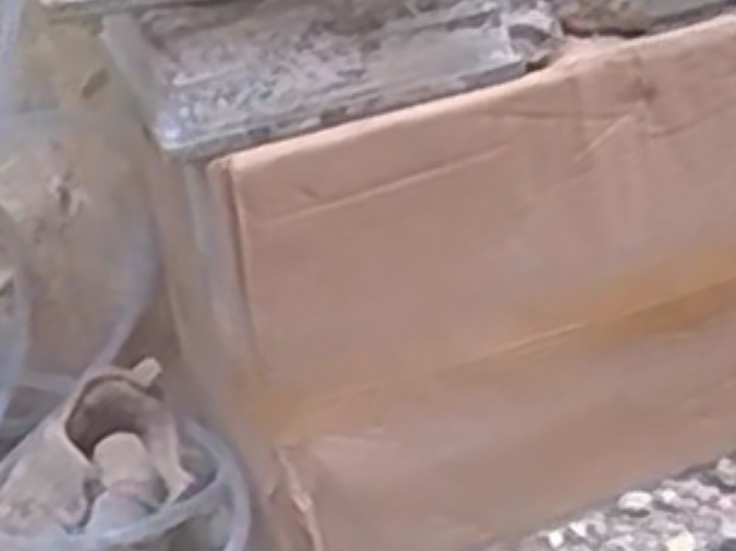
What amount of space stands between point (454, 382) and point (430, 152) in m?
0.135

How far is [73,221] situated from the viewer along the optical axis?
94.5 cm

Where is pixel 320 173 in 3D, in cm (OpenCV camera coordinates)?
(-2.4, -5.1, 73.9)

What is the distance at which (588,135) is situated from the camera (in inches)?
31.51

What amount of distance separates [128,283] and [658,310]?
0.352m

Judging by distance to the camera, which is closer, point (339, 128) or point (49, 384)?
point (339, 128)

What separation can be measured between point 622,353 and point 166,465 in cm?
27.9

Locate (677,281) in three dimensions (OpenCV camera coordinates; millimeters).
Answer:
(175, 3, 842)

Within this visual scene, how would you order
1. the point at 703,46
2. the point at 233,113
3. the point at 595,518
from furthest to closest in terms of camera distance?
1. the point at 595,518
2. the point at 703,46
3. the point at 233,113

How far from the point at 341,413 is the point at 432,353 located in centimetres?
5.9

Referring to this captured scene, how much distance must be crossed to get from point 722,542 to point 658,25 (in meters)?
0.323

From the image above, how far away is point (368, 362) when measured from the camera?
799mm

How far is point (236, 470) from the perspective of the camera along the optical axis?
3.022ft

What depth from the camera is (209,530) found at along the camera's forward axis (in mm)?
954

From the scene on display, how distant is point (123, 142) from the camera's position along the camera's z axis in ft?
2.960

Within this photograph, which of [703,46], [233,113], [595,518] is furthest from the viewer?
[595,518]

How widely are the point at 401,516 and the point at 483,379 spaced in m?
0.096

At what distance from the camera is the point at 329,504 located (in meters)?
0.830

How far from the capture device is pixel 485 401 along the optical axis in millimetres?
830

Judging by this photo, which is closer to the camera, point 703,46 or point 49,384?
point 703,46

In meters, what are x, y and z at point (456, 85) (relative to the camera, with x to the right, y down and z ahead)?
(0.046, -0.099, 0.757)

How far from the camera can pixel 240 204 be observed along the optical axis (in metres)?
0.734

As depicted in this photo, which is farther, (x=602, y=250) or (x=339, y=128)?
(x=602, y=250)
